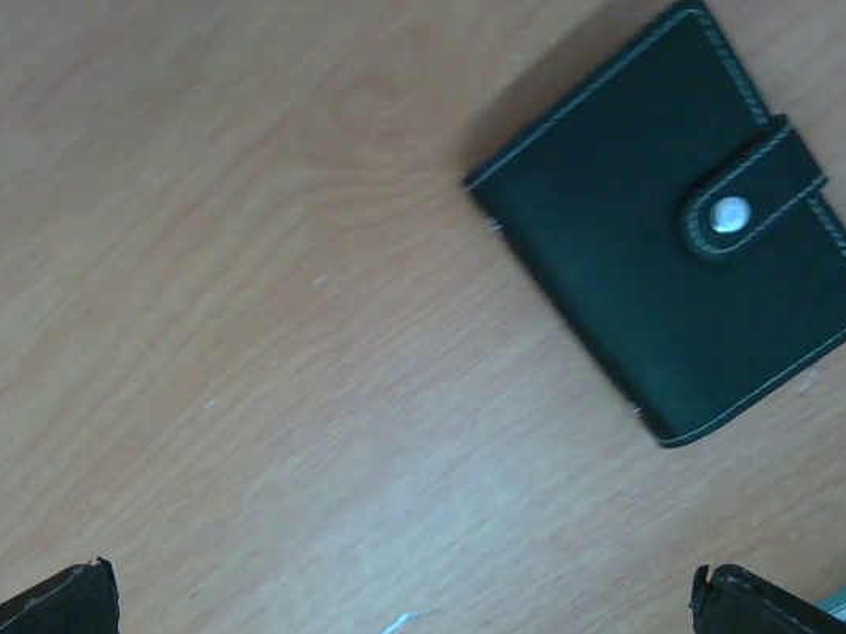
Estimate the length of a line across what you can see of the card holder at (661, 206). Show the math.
True span ≈ 10.4 cm
Opposite edges: (578, 87), (791, 376)
Span in the image = √((791 - 578)² + (376 - 87)²) = 359 px
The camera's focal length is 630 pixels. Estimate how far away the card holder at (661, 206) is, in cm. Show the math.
Depth = focal length · true span / span in the image = 630 · 10.4 / 359 = 18.3 cm
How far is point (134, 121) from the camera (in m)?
0.191
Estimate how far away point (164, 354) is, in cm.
21.2
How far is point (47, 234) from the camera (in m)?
0.202
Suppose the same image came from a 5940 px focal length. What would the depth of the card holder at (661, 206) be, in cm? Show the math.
Depth = focal length · true span / span in the image = 5940 · 10.4 / 359 = 172.1 cm
